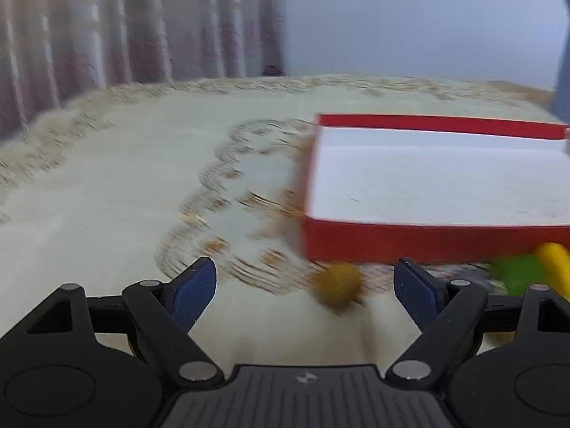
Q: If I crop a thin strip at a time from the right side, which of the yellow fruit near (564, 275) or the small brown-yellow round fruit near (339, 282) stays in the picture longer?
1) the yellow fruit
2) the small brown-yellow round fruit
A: 2
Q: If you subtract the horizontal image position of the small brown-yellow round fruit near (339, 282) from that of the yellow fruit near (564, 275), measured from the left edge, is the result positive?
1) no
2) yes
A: 2
